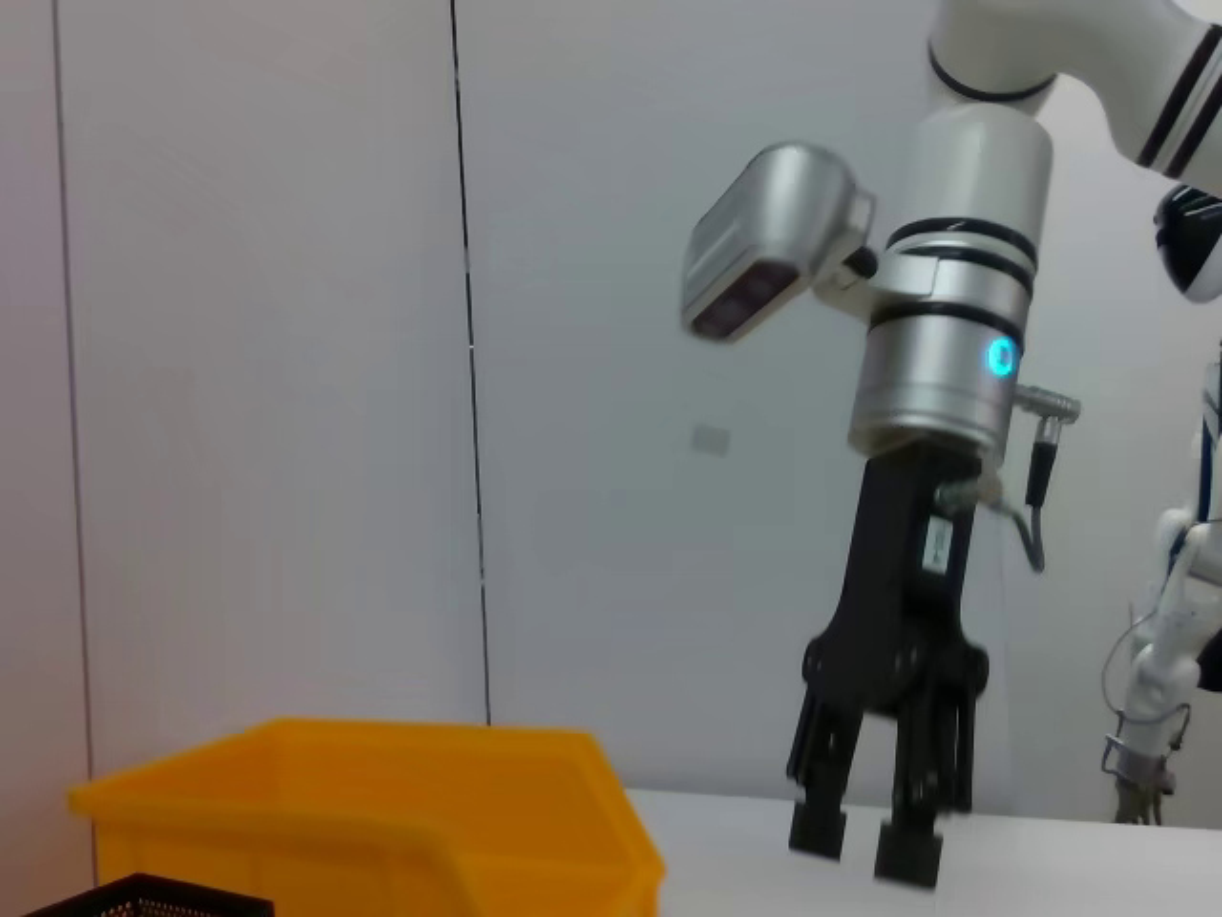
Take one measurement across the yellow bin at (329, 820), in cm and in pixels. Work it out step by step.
True size ≈ 23.1 cm
Edge pixels: (92, 818), (636, 818)
Size in pixels = 636 - 92 = 544 px
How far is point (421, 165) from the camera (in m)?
0.91
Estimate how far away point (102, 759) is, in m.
0.58
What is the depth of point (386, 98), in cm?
87.3
